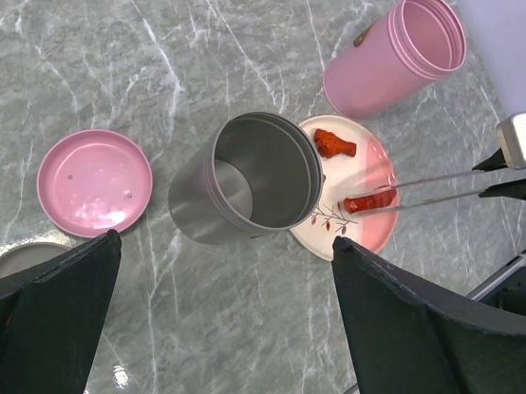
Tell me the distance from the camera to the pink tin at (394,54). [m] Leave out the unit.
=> 0.436
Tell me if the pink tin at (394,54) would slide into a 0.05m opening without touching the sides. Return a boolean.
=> false
